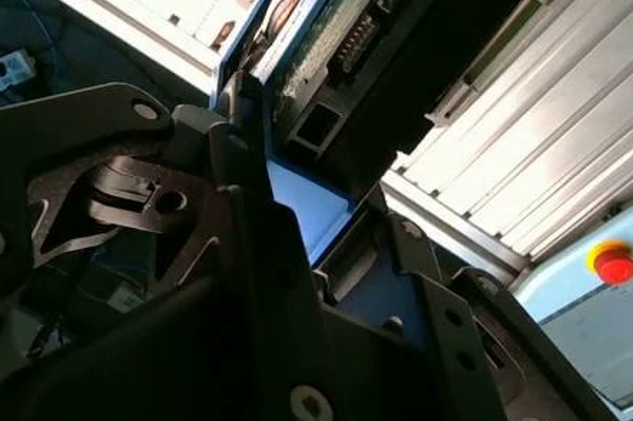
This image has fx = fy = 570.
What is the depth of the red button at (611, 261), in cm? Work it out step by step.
Actual size ≈ 3.0 cm
Edge pixels: (604, 250), (625, 281)
Size in pixels = √((625 − 604)² + (281 − 250)²) = 37 px
Distance from the camera = focal length × actual size / size in pixels = 570 × 3.0 / 37 = 46.2 cm
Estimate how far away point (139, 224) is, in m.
0.11
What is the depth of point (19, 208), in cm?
7.7
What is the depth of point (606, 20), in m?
0.43
